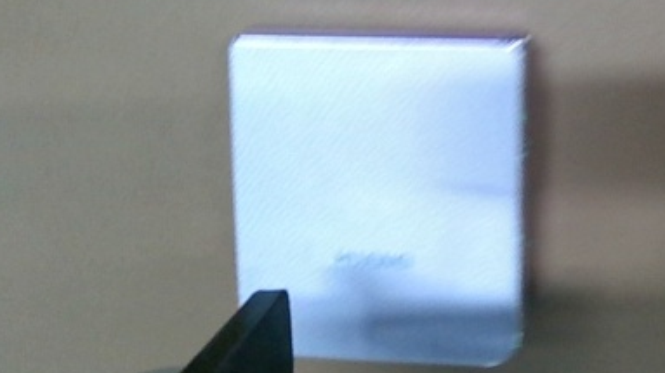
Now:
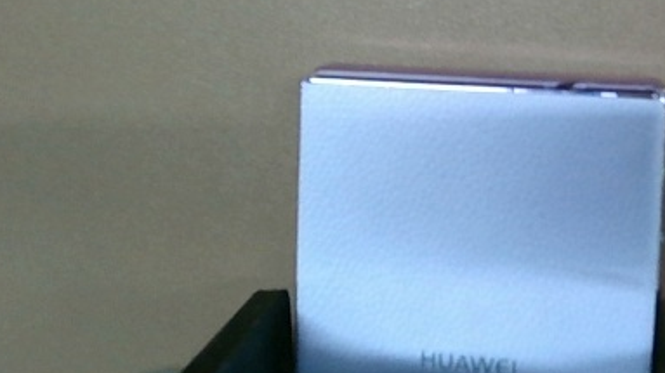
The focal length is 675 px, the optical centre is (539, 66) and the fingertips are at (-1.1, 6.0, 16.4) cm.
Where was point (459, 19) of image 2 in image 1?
out of view
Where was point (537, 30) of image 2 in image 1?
out of view
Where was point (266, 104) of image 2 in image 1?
[203, 66]
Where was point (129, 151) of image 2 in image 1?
[90, 115]
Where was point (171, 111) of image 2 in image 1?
[123, 78]
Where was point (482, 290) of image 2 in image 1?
[384, 207]
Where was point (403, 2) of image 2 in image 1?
out of view
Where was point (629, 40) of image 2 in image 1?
out of view
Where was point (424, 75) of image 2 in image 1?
[329, 32]
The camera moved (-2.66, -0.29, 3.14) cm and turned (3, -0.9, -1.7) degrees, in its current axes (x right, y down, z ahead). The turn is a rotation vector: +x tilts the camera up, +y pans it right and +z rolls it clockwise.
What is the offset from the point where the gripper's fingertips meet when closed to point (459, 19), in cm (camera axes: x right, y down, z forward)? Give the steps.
Match in image 1: out of view, so can't triangulate
Estimated depth ~ 15.2 cm
Right of the camera = (x - centre x) * depth / focal length = (459 - 539) * 15.2 / 675 = -1.8 cm
Down from the camera = (y - centre y) * depth / focal length = (19 - 66) * 15.2 / 675 = -1.1 cm
From the fingertips = (right, down, depth) - fingertips = (-1.8, -1.1, 15.2) - (-1.1, 6.0, 16.4) = (-0.7, -7.1, -1.2) cm
Between the fingers? no
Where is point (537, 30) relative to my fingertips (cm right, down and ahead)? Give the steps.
Match in image 1: out of view, so can't triangulate
Estimated depth ~ 15.0 cm
Right of the camera = (x - centre x) * depth / focal length = (537 - 539) * 15.0 / 675 = 0.0 cm
Down from the camera = (y - centre y) * depth / focal length = (30 - 66) * 15.0 / 675 = -0.8 cm
From the fingertips = (right, down, depth) - fingertips = (0.0, -0.8, 15.0) - (-1.1, 6.0, 16.4) = (1.1, -6.8, -1.4) cm
Between the fingers? no
